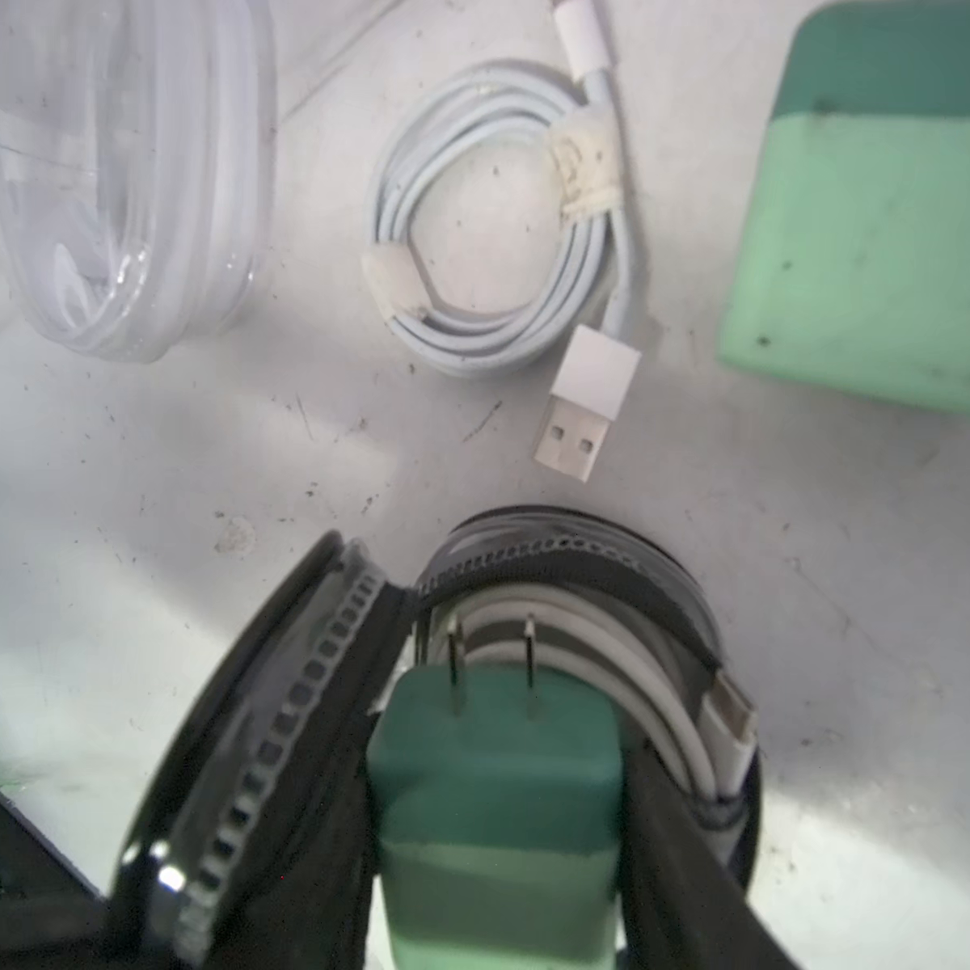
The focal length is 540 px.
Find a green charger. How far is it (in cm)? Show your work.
Pixel: (492, 756)
Opposite edges: (378, 817), (620, 817)
Apparent span = 620 − 378 = 242 px
True span ≈ 3.6 cm
Distance = focal length × true span ÷ apparent span = 540 × 3.6 ÷ 242 = 8.0 cm
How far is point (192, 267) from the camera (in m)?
0.13
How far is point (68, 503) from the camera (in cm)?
20.8
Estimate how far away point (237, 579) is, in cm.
17.2
